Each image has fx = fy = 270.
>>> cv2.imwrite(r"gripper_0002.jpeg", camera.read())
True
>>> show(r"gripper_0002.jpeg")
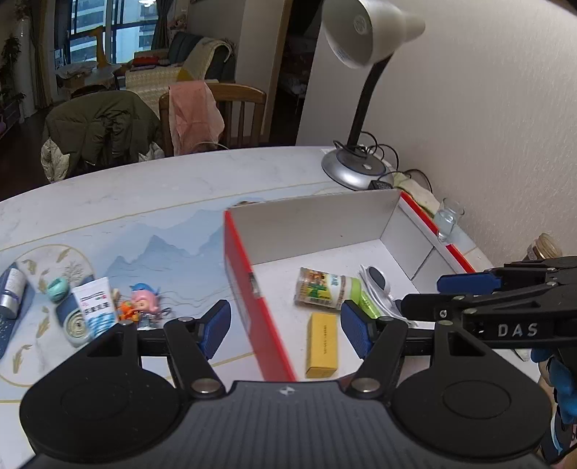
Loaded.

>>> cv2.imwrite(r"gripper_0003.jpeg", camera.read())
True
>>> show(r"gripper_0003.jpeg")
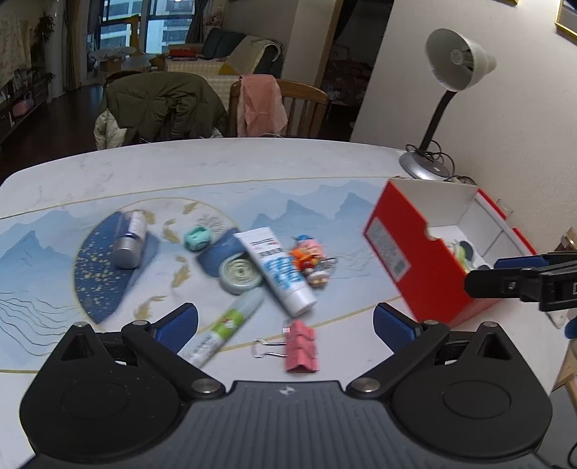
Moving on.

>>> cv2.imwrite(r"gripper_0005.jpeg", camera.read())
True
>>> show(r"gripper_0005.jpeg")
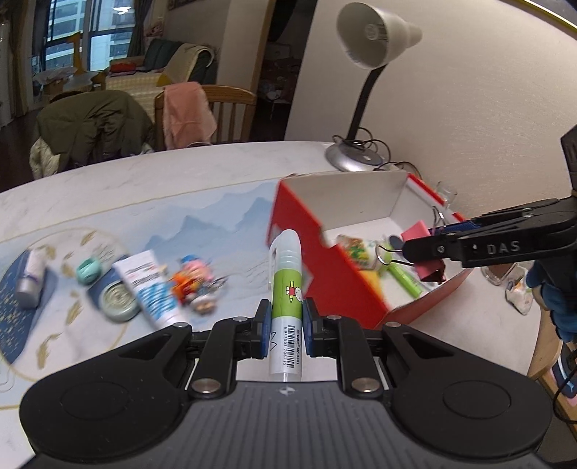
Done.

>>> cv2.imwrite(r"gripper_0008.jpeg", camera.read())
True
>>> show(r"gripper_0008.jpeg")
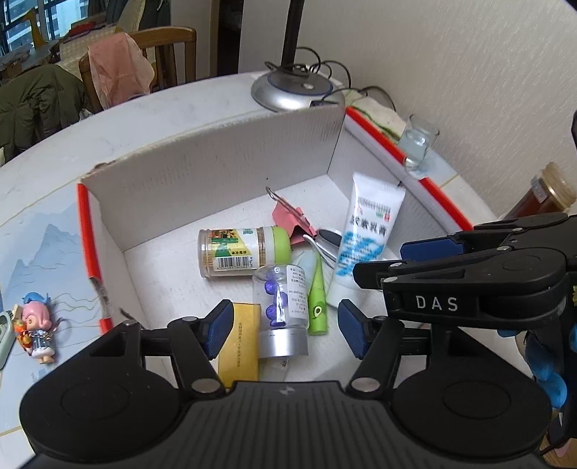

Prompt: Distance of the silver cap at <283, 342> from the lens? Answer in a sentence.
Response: Its depth is about 17.5 cm.

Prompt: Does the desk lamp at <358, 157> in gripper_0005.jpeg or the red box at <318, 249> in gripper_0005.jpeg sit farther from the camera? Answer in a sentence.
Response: The desk lamp sits farther back.

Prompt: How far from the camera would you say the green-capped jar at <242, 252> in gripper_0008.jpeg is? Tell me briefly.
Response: Roughly 22.6 cm.

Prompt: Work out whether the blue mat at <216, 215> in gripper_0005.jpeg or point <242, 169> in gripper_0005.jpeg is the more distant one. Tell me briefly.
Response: Farther: point <242, 169> in gripper_0005.jpeg

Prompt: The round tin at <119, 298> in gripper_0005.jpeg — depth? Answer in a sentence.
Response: I'd estimate 26.2 cm.

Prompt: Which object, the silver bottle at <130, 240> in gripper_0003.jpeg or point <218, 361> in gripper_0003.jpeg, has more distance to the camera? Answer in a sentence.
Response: That would be the silver bottle at <130, 240> in gripper_0003.jpeg.

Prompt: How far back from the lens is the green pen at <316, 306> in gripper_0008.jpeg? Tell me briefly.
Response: About 23.7 cm from the camera.

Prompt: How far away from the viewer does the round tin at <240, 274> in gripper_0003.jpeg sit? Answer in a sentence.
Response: The depth is 31.6 cm.

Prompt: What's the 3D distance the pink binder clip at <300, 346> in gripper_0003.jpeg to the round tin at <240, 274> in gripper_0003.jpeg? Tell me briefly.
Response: approx 11.4 cm

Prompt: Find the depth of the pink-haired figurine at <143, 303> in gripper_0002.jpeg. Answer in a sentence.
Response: I'd estimate 27.9 cm.

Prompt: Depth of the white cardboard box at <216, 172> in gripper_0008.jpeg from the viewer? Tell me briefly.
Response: Close to 25.4 cm.

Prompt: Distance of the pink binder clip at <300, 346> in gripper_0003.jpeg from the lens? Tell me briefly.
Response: 25.3 cm, roughly.

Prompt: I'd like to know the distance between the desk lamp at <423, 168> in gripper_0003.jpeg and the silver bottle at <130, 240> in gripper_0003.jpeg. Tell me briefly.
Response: 68.2 cm or so.

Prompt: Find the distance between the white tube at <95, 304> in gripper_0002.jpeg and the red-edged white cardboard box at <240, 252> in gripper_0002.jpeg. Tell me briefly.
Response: Estimated: 19.1 cm.

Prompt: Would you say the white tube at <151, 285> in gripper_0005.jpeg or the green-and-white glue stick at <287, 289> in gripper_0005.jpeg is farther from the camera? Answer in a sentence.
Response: The white tube lies farther out.

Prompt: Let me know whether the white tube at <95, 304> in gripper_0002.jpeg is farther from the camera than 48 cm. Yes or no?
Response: no

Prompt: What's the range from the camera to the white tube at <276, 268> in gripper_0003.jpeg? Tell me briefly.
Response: Roughly 30.3 cm from the viewpoint.

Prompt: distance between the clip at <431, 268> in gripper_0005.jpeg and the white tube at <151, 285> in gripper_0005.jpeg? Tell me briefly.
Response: Around 26.6 cm, point to point.

